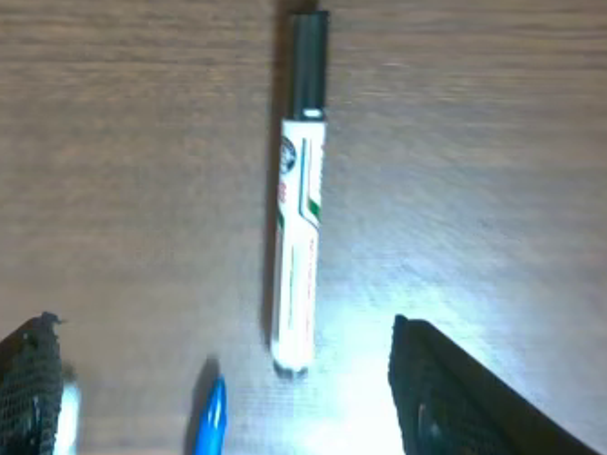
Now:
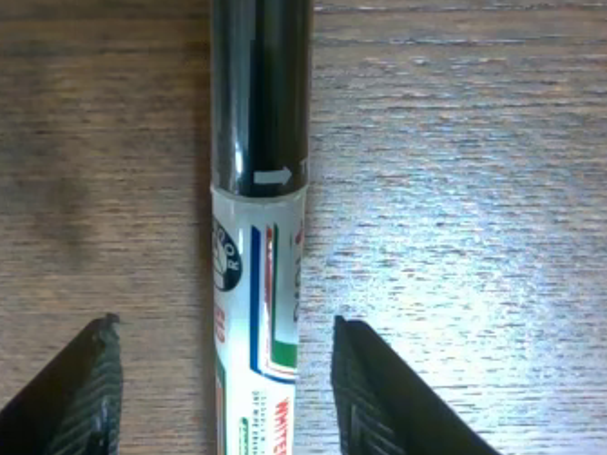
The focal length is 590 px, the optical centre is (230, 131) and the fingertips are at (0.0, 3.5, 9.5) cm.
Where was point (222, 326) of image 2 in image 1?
[284, 192]
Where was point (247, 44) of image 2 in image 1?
[303, 59]
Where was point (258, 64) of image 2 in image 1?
[307, 67]
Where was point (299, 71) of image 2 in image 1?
[322, 75]
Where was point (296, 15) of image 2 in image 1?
[322, 50]
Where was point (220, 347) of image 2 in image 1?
[281, 205]
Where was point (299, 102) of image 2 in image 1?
[323, 85]
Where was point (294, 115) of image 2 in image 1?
[321, 90]
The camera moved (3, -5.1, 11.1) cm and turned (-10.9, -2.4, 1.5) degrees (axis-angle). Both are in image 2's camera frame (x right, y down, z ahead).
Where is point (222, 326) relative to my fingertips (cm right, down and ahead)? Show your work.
In image 1: (284, 192)
Lens distortion: small
With the camera's turn undone = (284, 192) rotated by (10.9, 2.4, -1.5) degrees = (309, 78)
Disparity in y = 78 − 326 = -248 px
Pixels from centre = 78 − 131 = -53 px
Depth = (focal length × move down − pixels from centre × move ahead) / disparity = (590 × (-5.1) − (-53) × 11.1) / (-248) = (-3009 − (-588.3)) / (-248) = -2420.7 / (-248) = 9.8 cm
Right of the camera = (x − centre x) × depth / focal length = (222 − 230) × 9.8 / 590 = -0.1 cm
Down from the camera = (y − centre y) × depth / focal length = (326 − 131) × 9.8 / 590 = 3.2 cm
From the fingertips = (right, down, depth) − fingertips = (-0.1, 3.2, 9.8) − (0.0, 3.5, 9.5) = (-0.1, -0.3, 0.3) cm
Between the fingers? yes
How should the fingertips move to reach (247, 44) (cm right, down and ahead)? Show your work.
In image 1: (303, 59)
Lens distortion: small
With the camera's turn undone = (303, 59) rotated by (10.9, 2.4, -1.5) degrees = (329, -62)
Disparity in y = -62 − 44 = -106 px
Pixels from centre = -62 − 131 = -193 px
Depth = (focal length × move down − pixels from centre × move ahead) / disparity = (590 × (-5.1) − (-193) × 11.1) / (-106) = (-3009 − (-2142.3)) / (-106) = -866.7 / (-106) = 8.2 cm
Right of the camera = (x − centre x) × depth / focal length = (247 − 230) × 8.2 / 590 = 0.2 cm
Down from the camera = (y − centre y) × depth / focal length = (44 − 131) × 8.2 / 590 = -1.2 cm
From the fingertips = (right, down, depth) − fingertips = (0.2, -1.2, 8.2) − (0.0, 3.5, 9.5) = (0.2, -4.7, -1.3) cm
Between the fingers? no
